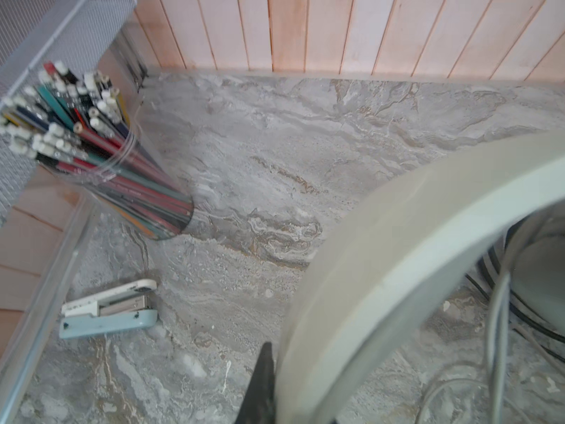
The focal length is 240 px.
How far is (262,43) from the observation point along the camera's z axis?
459 millimetres

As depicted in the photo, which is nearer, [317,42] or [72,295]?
[72,295]

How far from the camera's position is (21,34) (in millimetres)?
315

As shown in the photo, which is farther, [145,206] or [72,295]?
[72,295]

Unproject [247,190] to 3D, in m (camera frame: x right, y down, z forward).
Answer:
(-0.053, -0.029, 0.363)

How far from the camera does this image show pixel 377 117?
0.412 m

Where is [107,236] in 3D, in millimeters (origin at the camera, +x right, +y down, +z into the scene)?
(-251, 33, 341)

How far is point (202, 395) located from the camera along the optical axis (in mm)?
258

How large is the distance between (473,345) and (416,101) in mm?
361

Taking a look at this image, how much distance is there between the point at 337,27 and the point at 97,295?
0.525 m

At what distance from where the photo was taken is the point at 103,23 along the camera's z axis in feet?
0.953

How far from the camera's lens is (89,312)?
27.4 cm

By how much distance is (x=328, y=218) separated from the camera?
339 millimetres

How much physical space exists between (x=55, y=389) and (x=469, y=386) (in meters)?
0.461

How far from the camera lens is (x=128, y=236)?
340mm

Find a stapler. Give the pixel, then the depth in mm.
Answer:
(108, 312), 274 mm

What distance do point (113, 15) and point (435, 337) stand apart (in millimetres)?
535

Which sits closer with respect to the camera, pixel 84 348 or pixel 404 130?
pixel 84 348
